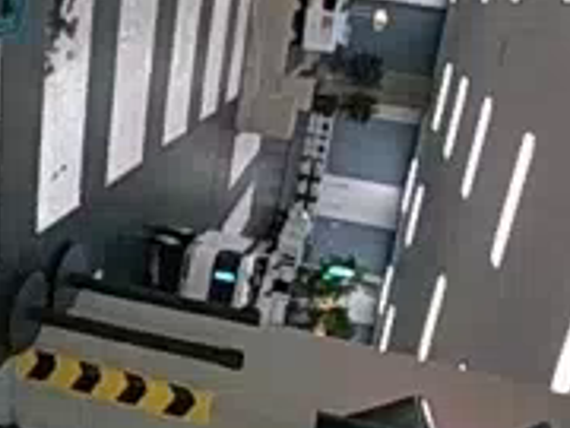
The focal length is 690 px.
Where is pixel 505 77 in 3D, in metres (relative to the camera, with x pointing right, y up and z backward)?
(2.416, 1.518, -7.947)

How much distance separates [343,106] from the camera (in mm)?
15301

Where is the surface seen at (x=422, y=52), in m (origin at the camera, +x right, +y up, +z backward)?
(2.886, 3.453, -15.068)

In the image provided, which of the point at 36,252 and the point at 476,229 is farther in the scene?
the point at 476,229

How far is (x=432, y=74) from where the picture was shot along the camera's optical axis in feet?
49.616

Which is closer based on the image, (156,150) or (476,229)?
(156,150)

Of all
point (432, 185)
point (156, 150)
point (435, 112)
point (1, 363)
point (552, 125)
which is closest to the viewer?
point (1, 363)

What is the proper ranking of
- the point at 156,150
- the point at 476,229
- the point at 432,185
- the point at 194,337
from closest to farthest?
the point at 194,337
the point at 156,150
the point at 476,229
the point at 432,185

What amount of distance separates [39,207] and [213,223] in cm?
411.6

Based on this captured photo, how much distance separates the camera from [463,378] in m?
3.109

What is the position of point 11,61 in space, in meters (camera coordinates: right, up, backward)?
(-0.897, 0.499, -2.158)

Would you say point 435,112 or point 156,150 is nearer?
point 156,150

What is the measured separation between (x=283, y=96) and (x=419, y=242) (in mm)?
5521

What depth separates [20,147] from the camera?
92.18 inches

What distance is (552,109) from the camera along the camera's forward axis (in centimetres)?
588.4

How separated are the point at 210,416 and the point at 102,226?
123.4 centimetres

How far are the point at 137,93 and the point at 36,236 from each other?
116.0 centimetres

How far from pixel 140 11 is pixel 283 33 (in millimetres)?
4233

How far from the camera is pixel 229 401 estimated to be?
2.655 metres

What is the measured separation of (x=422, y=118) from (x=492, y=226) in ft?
27.702

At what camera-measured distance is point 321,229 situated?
15.935 meters

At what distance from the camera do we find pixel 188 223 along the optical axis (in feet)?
17.831

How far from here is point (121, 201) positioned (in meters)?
3.626
